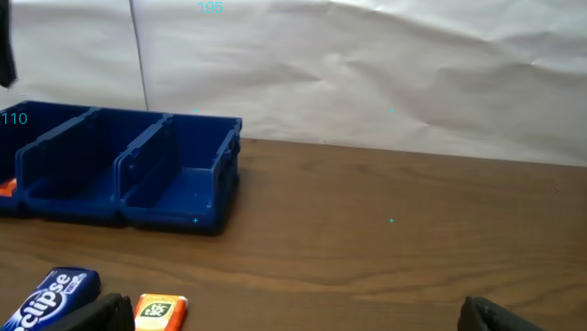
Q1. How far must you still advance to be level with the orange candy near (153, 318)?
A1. Approx. 4.3 inches.

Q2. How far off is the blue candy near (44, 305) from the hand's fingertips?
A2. Approx. 9.9 inches.

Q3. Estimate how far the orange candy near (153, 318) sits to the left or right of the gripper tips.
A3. Left 4.4 inches.

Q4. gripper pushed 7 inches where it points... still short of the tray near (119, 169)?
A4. Yes.

